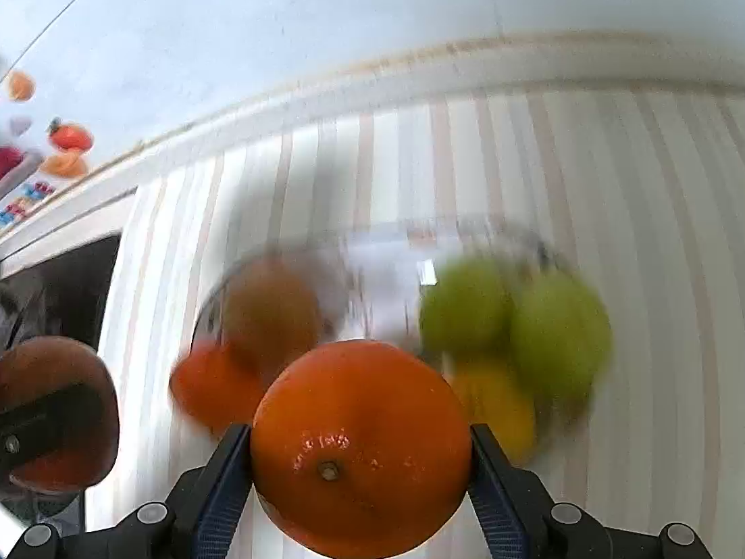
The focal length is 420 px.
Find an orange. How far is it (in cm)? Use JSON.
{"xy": [361, 445], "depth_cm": 9.2}
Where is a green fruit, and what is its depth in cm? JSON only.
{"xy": [560, 329], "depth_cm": 17.2}
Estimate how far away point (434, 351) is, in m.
0.220
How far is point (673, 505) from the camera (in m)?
0.180
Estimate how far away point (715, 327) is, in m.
0.195
